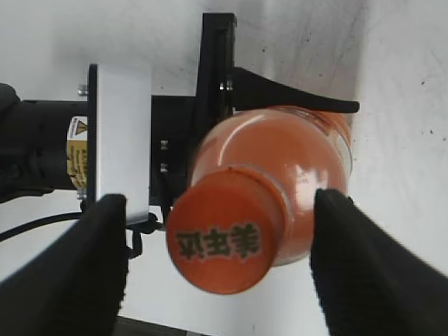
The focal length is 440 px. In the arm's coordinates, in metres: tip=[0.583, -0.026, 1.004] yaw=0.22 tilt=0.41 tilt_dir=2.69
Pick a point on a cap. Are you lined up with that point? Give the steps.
Cap: at (224, 243)
Spot straight below the gripper: (220, 226)
Offset right in the picture ≈ 0.004 m
Offset up in the picture ≈ 0.000 m
Picture right, in the arm's axes = (cos(yaw), sin(yaw)) = (cos(0.22), sin(0.22)) = (0.976, 0.218)
Picture up, in the arm's axes = (-sin(yaw), cos(yaw)) = (-0.218, 0.976)
Move = offset right × picture right + offset up × picture up = 0.004 × (0.976, 0.218) + 0.000 × (-0.218, 0.976) = (0.004, 0.001) m
New position = tip + move = (0.583, -0.026) + (0.004, 0.001) = (0.587, -0.025) m
Distance to move = √(0.004² + 0.001²) = 0.004 m
Lined up (within 0.02 m)? 0.004 < 0.02, so yes
